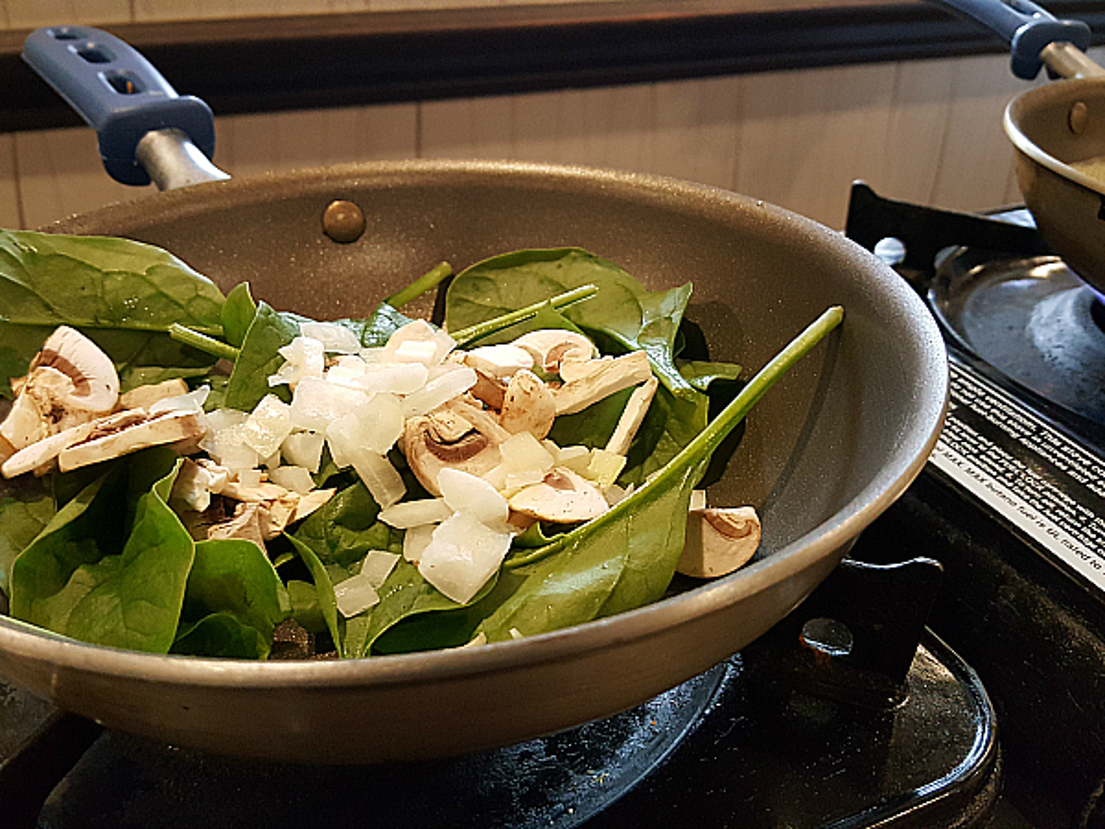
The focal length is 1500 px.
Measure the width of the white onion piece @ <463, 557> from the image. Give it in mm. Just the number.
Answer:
17
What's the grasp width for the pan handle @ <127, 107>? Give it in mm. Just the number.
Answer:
30
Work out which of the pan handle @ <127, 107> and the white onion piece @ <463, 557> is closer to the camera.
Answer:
white onion piece
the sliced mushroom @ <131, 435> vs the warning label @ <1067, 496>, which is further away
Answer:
warning label
